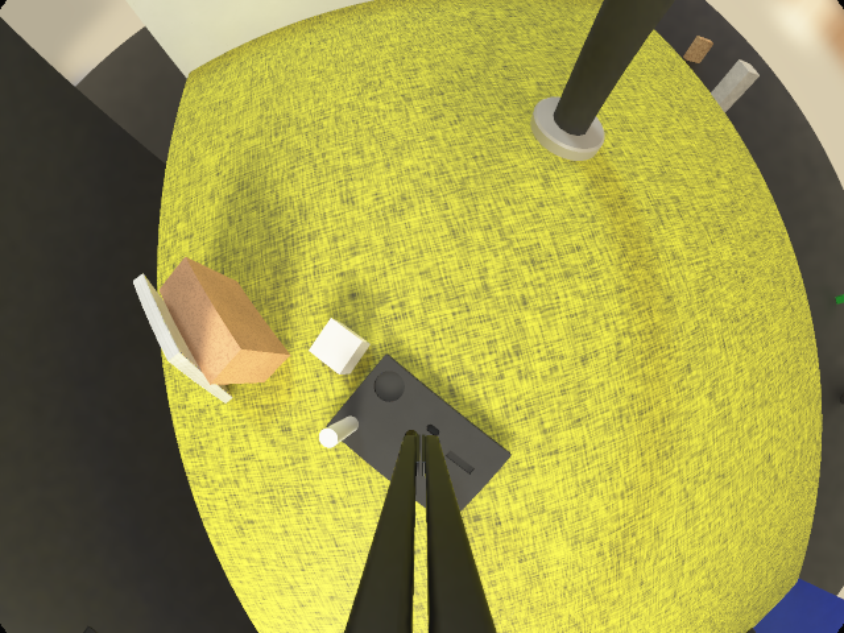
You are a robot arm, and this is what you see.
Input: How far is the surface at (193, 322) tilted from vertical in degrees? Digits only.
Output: 90
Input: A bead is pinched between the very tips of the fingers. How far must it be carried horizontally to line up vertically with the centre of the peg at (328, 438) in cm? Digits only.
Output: 6.8
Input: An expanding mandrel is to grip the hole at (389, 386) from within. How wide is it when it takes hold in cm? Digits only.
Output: 2.6
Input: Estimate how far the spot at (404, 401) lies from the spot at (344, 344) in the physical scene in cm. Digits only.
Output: 6.8
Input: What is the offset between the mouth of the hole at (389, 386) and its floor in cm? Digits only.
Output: 0.5
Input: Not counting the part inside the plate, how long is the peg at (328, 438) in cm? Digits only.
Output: 6.1
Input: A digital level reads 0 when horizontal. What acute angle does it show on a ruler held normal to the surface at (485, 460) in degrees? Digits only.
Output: 90
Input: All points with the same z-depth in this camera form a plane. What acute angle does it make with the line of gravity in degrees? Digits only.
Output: 81
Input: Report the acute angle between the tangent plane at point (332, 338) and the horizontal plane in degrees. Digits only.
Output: 0
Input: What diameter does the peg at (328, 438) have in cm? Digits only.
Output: 1.4
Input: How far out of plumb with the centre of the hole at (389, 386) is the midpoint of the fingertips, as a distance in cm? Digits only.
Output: 3.8
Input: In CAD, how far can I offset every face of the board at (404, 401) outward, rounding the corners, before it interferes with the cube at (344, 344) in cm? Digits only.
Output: 1.6
